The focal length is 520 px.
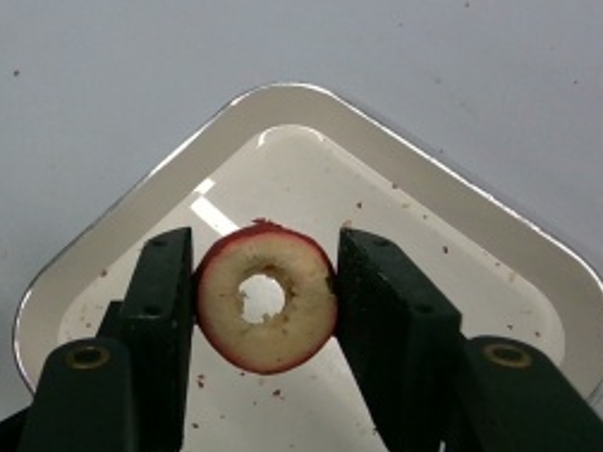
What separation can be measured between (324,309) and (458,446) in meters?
0.027

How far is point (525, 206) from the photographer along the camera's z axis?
192 mm

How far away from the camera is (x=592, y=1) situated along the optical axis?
0.744ft

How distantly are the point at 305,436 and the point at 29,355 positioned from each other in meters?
0.098

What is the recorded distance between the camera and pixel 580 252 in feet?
0.602

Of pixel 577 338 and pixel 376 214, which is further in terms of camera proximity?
pixel 376 214

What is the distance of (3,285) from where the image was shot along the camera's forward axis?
0.654 ft

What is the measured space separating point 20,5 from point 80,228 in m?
0.159

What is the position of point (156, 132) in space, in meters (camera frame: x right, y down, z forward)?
(-0.064, -0.041, 0.224)

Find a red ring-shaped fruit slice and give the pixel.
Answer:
(266, 300)

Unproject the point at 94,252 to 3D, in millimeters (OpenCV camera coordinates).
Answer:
(-79, 10, 189)

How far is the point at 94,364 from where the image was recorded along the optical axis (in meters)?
0.062

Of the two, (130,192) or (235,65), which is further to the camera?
(235,65)

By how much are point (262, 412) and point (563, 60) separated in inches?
6.82

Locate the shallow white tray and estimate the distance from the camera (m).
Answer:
(455, 190), 0.180 m

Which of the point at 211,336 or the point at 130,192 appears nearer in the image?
the point at 211,336

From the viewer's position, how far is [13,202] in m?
0.217

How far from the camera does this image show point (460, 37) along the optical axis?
0.227m

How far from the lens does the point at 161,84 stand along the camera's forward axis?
23.7 centimetres
